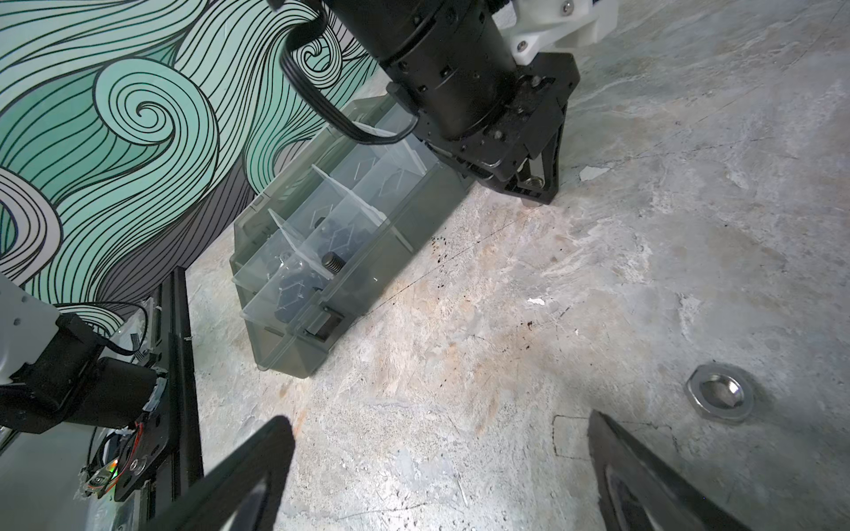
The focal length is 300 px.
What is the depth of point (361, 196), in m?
0.294
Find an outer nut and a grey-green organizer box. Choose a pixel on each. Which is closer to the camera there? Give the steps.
Outer nut: at (718, 390), depth: about 13.5 cm
Grey-green organizer box: at (290, 345), depth: about 23.5 cm
Depths: 13.5 < 23.5
Answer: outer nut
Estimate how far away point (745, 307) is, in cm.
15.2
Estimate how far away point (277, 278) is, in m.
0.275
